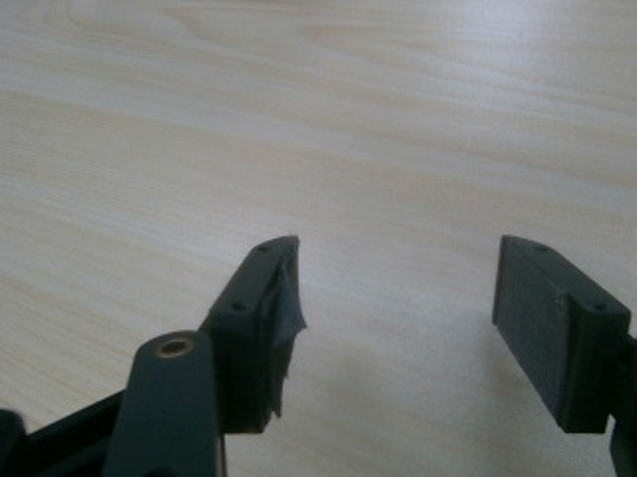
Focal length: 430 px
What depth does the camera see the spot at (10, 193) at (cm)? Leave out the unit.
23
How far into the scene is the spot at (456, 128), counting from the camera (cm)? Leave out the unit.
18
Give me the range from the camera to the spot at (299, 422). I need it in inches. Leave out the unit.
6
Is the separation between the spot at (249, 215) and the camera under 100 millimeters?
no
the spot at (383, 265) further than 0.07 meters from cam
yes
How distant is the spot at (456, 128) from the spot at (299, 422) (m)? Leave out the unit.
0.13
